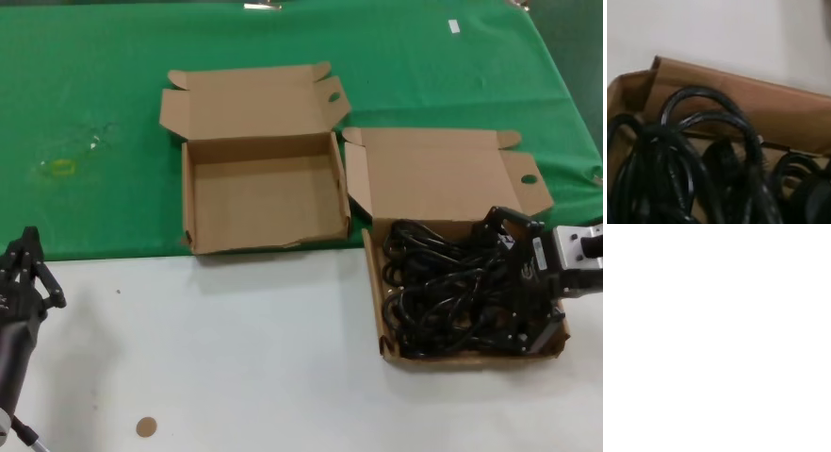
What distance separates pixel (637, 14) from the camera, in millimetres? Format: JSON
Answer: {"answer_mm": 339}
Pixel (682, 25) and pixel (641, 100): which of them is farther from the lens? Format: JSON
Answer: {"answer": "pixel (682, 25)"}
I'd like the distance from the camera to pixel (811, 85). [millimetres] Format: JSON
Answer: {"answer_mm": 364}
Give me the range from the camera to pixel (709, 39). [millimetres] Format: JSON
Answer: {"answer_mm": 350}
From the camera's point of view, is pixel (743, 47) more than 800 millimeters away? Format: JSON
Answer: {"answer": false}
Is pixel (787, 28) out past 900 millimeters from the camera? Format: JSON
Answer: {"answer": false}
